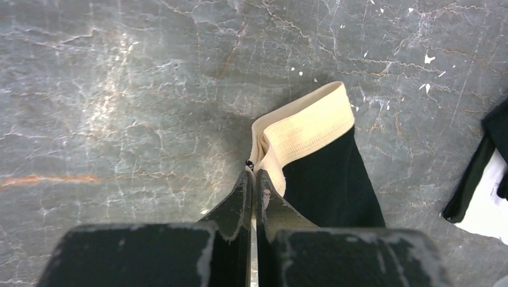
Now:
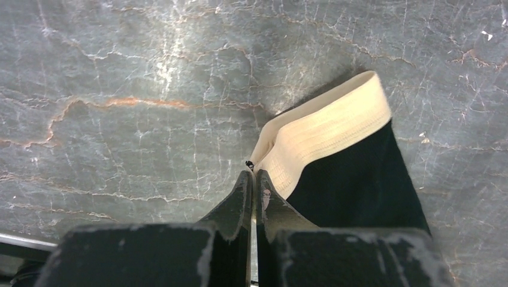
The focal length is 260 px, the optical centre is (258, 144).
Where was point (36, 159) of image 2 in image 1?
out of view
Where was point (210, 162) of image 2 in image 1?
hidden
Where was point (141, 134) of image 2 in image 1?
[46, 211]
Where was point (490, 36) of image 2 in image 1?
[357, 108]
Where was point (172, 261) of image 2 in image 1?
on the gripper
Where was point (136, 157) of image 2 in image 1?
[39, 236]
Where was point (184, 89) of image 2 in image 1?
[94, 164]
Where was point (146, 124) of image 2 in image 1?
[51, 201]
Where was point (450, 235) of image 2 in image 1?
hidden
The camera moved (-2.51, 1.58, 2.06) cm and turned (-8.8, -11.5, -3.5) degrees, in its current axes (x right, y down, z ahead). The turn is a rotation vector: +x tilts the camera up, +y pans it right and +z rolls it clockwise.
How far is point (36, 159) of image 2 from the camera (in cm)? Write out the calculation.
In image 1: out of view, so can't triangulate
Depth ≈ 18.9 cm
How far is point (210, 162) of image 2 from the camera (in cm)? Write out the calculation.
In image 1: hidden, so can't triangulate
Depth ≈ 20.0 cm
